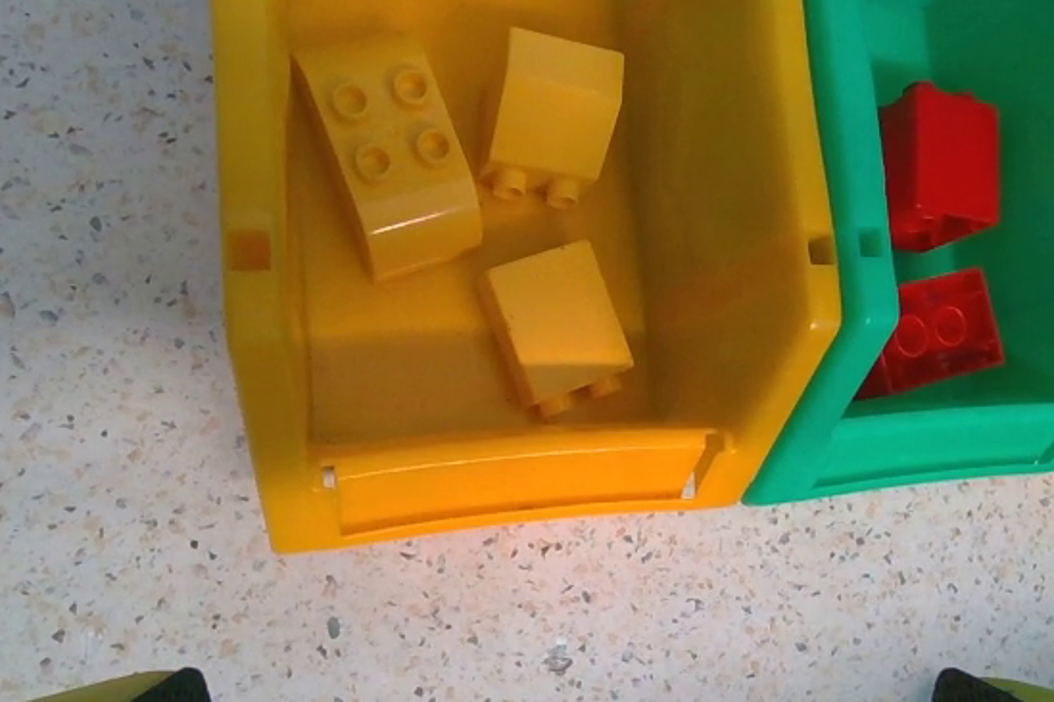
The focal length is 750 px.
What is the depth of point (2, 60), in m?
0.184
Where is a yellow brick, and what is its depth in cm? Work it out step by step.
Pixel: (375, 96)
Edges: (354, 43), (434, 263)
Apparent size = √((434 - 354)² + (263 - 43)²) = 234 px
True size ≈ 5.8 cm
Distance from the camera = focal length × true size / apparent size = 750 × 5.8 / 234 = 18.6 cm
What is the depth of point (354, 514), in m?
0.171
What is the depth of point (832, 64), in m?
0.162
